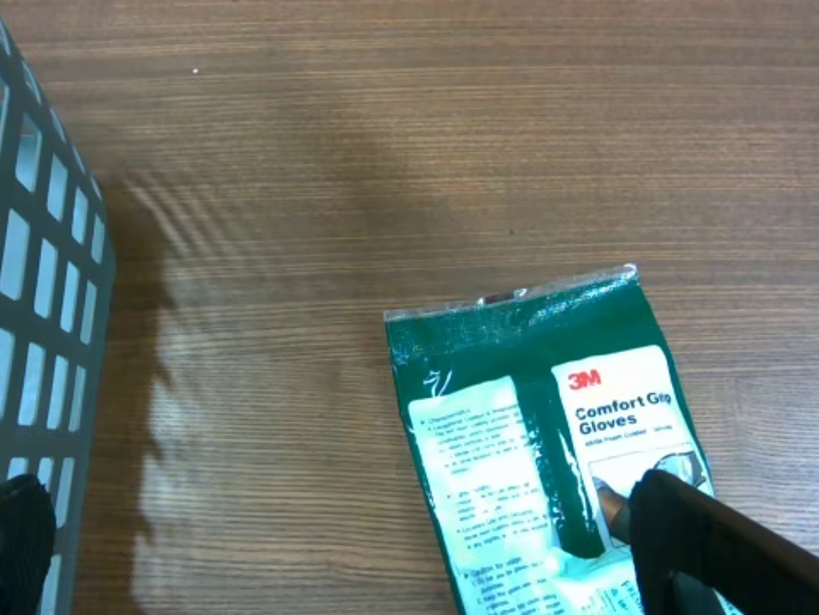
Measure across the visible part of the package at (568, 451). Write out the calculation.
Physical span ≈ 12.9 cm
Edge pixels: (420, 480), (692, 427)
Apparent span = √((692 − 420)² + (480 − 427)²) = 277 px
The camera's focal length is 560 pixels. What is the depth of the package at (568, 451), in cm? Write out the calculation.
Distance = focal length × physical span / apparent span = 560 × 12.9 / 277 = 26.1 cm
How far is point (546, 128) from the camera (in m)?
0.316
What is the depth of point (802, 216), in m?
0.301
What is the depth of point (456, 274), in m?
0.292
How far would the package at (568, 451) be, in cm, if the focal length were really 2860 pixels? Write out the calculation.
Distance = focal length × physical span / apparent span = 2860 × 12.9 / 277 = 133.2 cm
